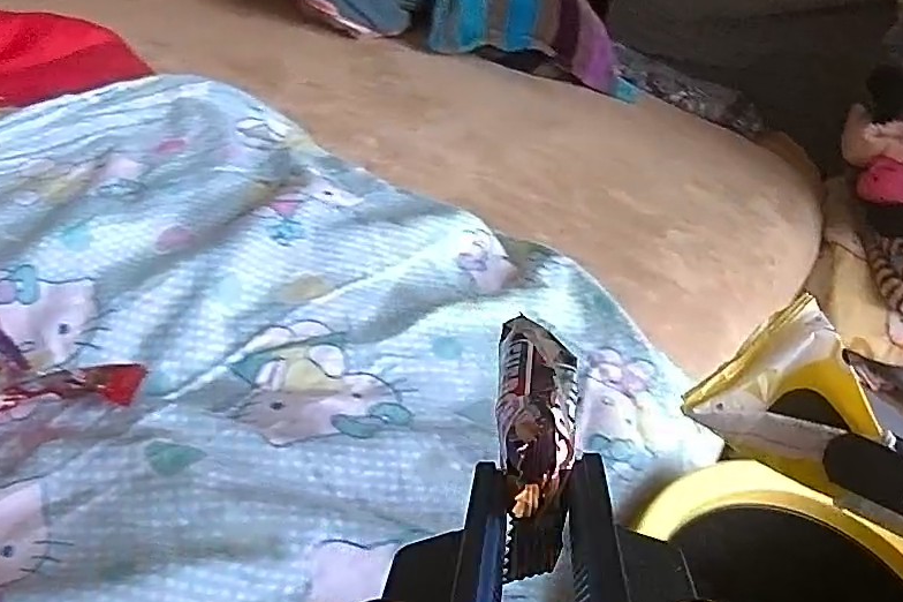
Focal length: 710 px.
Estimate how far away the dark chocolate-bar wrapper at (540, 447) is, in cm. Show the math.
Physical size ≈ 1.3 cm
Opposite edges: (500, 446), (576, 449)
Apparent size = √((576 − 500)² + (449 − 446)²) = 76 px
Distance = focal length × physical size ÷ apparent size = 710 × 1.3 ÷ 76 = 12.1 cm
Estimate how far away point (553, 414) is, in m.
0.126
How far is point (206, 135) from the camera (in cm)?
55.3
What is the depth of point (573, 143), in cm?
95.8
